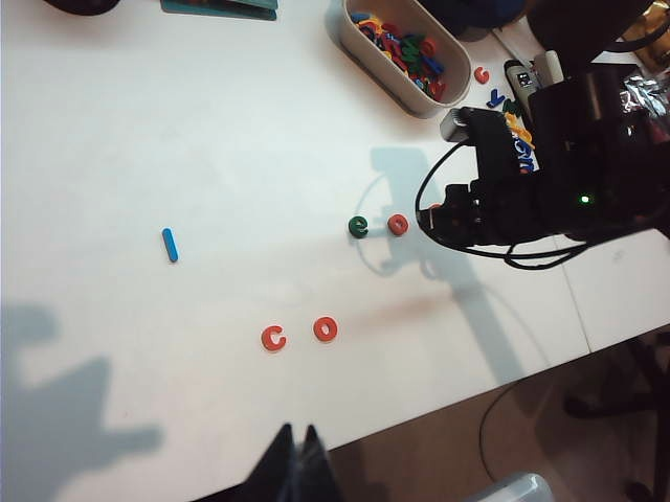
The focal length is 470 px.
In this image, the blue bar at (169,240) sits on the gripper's left.
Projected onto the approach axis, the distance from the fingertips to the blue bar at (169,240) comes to 32.2 cm.
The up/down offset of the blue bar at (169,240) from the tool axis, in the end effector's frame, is 12.3 cm down.
